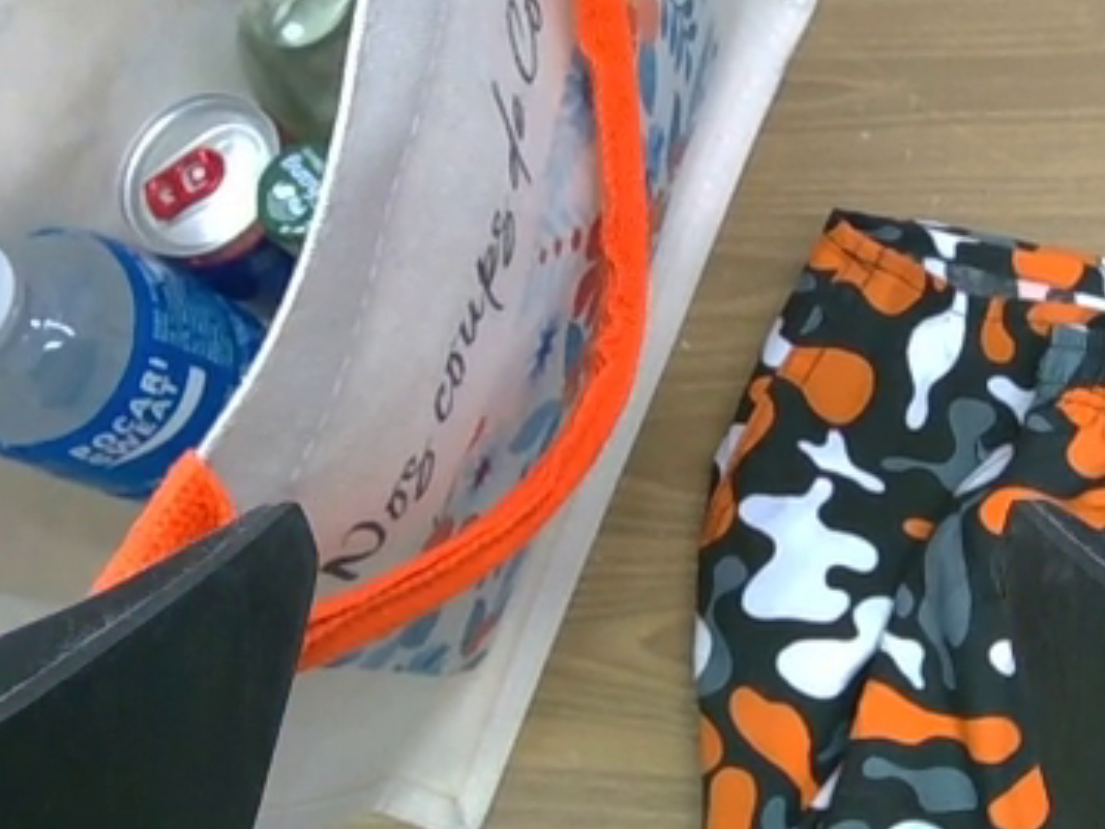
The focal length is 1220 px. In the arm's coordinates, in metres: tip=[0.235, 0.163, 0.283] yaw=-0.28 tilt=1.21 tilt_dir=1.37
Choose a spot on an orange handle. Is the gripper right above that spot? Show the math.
Orange handle: pixel (361, 613)
Going straight down, the gripper lands at: (851, 689)
Offset right in the picture ≈ -0.075 m
Offset up in the picture ≈ 0.002 m
Picture right, in the arm's axes = (cos(yaw), sin(yaw)) = (cos(-0.28), sin(-0.28)) = (0.961, -0.276)
Picture up, in the arm's axes = (-sin(yaw), cos(yaw)) = (0.276, 0.961)
Move = offset right × picture right + offset up × picture up = -0.075 × (0.961, -0.276) + 0.002 × (0.276, 0.961) = (-0.072, 0.023) m
Target = tip + move = (0.235, 0.163) + (-0.072, 0.023) = (0.163, 0.186) m
Distance to move = √((-0.072)² + 0.023²) = 0.076 m
Lined up (within 0.02 m)? 0.076 ≥ 0.02, so no
